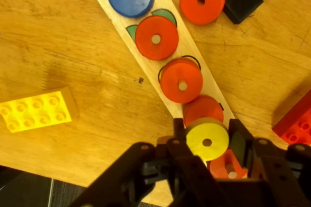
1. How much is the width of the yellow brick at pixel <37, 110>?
around 0.031 metres
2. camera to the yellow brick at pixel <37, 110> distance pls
around 0.201 metres
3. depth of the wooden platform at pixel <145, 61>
around 0.196 metres
